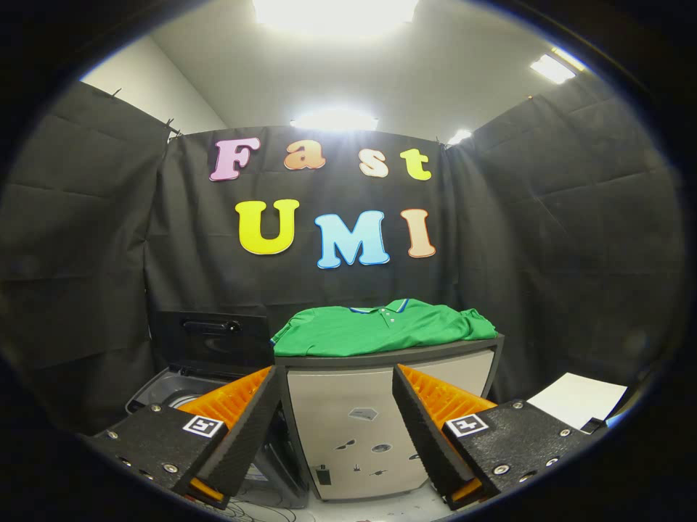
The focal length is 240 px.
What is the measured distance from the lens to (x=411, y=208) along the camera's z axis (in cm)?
125.5

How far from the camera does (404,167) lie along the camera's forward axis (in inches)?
51.45

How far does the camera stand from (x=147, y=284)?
81.1 centimetres

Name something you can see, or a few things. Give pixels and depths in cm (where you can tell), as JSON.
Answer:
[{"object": "folded green polo shirt", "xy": [383, 327], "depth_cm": 42.4}, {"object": "white sheet", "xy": [579, 398]}, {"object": "grey cabinet", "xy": [366, 427], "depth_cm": 33.6}, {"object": "floor", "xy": [263, 512]}, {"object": "washing machine", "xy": [177, 387], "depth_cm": 46.3}]

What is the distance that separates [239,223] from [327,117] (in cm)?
206.4

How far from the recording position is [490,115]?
1.92 m

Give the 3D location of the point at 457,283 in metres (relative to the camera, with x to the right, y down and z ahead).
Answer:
(0.600, 0.139, 1.214)

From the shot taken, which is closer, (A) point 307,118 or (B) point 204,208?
(B) point 204,208

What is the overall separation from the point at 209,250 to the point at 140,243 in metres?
0.38

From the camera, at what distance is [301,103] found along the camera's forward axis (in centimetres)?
198.4

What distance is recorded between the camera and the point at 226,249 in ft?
3.44

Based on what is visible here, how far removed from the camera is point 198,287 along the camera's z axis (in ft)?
3.14

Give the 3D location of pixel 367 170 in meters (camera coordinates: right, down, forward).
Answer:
(0.107, -0.596, 1.264)

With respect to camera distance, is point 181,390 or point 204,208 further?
point 204,208

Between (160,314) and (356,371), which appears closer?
(356,371)

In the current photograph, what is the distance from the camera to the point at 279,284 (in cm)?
109.7

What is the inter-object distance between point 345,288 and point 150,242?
101.9 centimetres

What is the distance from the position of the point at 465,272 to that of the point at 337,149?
1068mm
